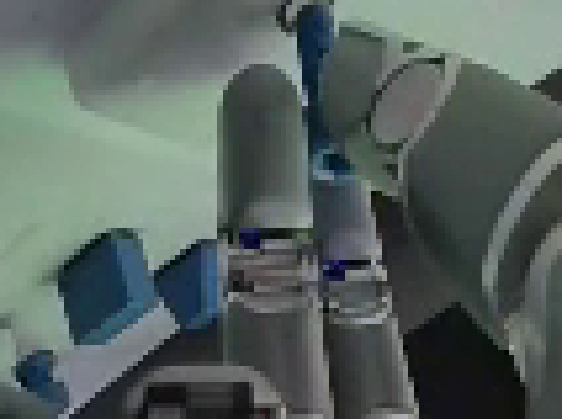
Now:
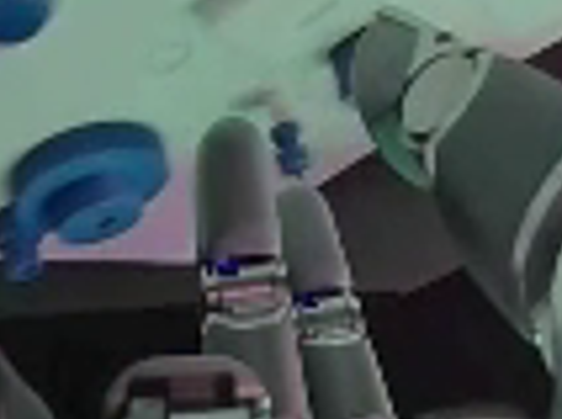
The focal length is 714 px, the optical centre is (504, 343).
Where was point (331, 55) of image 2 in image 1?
[75, 267]
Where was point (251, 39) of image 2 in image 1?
out of view
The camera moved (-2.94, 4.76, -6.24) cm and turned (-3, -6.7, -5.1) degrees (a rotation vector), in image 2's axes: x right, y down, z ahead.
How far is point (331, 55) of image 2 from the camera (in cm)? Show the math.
Same point in image 1: (75, 267)
Lens distortion: too large to triangulate
Estimated depth ≈ 24.1 cm
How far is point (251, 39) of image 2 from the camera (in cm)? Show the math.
Same point in image 1: out of view, so can't triangulate
Estimated depth ≈ 21.6 cm
